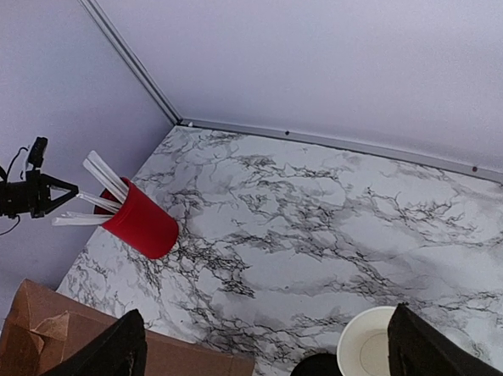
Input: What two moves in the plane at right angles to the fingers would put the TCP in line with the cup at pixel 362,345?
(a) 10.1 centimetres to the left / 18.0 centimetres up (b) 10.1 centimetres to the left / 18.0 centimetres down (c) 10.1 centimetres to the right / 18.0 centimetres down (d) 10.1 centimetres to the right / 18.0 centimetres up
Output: (c)
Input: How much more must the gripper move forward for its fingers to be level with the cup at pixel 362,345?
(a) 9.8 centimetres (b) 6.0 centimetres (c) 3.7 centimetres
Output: (a)
